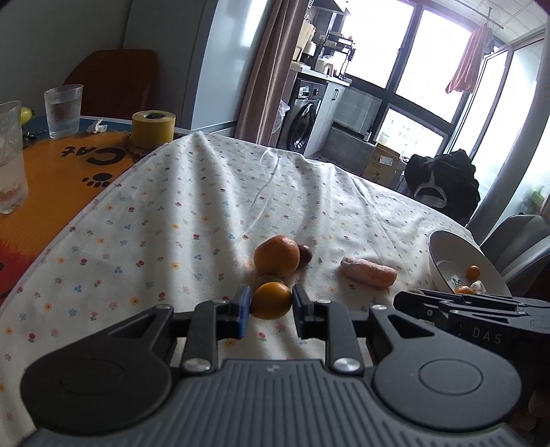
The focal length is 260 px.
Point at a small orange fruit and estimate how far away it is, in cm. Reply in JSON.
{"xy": [272, 297], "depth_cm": 13.7}
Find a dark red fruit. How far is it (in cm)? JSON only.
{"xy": [305, 256], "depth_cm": 25.7}
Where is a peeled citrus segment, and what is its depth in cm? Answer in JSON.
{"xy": [368, 272], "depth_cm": 26.4}
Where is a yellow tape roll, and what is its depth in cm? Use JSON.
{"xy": [153, 129], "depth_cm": 37.4}
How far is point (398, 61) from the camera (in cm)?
203.9
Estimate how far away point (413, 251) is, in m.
0.358
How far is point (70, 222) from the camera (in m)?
0.209
